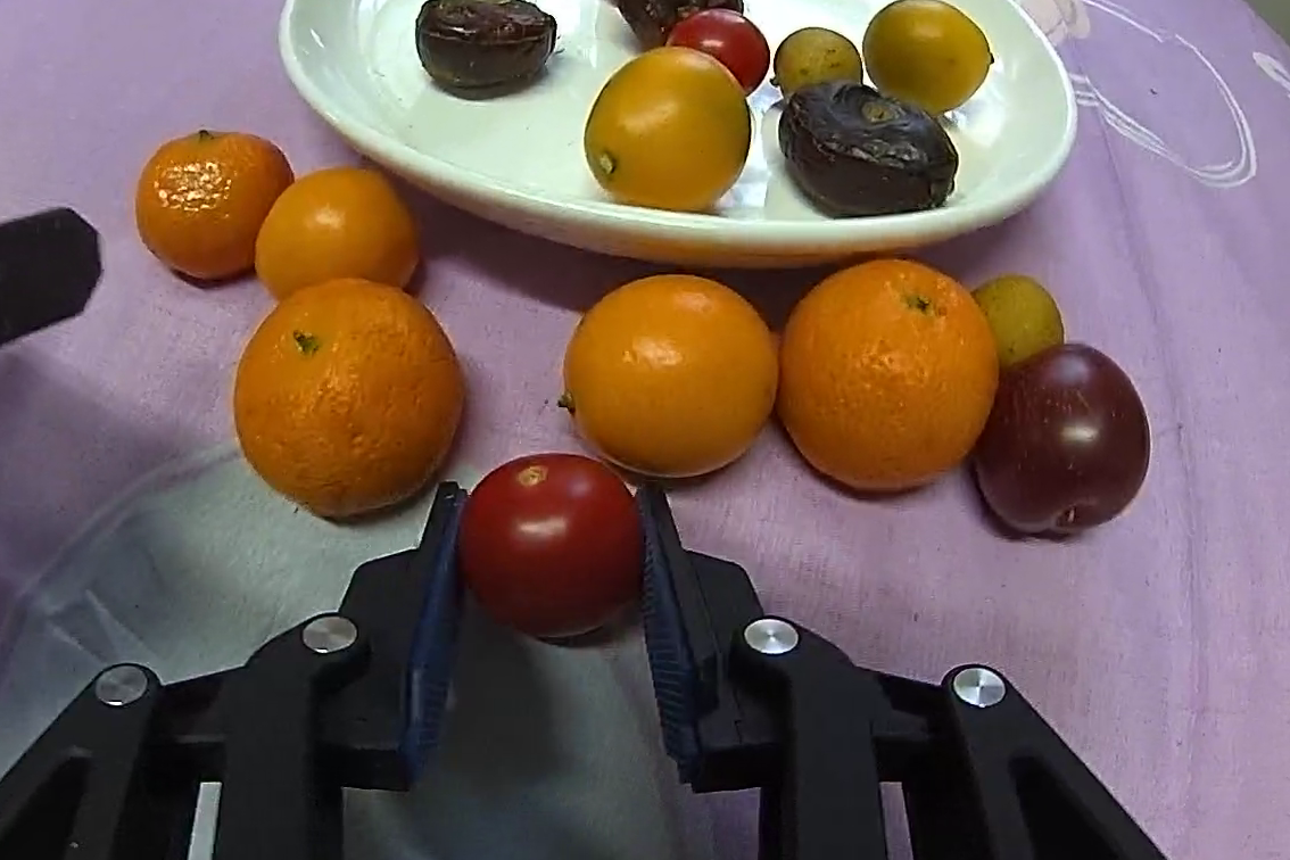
**Wider than 5 centimetres? I mean the red tomato at (552, 545).**
nope

**For this photo, is the dark purple plum at (1064, 440) or the small yellow-green fruit at (1018, 317) closer to the camera?**
the dark purple plum

**Give an estimate of the distance between the red tomato at (552, 545) and the dark purple plum at (1064, 440).**
roughly 9.6 centimetres

**depth from camera for the red tomato at (552, 545)**
roughly 10.0 centimetres

